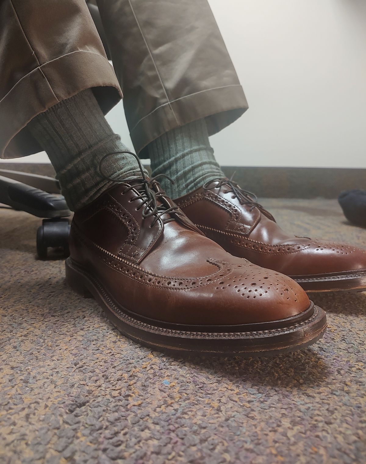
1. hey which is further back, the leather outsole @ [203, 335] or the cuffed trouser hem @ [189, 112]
the cuffed trouser hem
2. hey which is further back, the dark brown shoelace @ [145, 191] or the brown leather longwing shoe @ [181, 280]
the dark brown shoelace
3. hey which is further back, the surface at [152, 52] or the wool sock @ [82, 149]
the surface at [152, 52]
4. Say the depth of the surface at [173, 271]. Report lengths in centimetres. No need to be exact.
41 cm
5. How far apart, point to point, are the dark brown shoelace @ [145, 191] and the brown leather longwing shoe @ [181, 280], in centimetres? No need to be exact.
13 cm
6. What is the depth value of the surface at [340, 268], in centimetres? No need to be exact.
46 cm
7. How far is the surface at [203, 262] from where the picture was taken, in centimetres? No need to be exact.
41 cm
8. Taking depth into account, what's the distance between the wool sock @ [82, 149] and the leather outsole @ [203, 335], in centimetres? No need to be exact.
26 cm
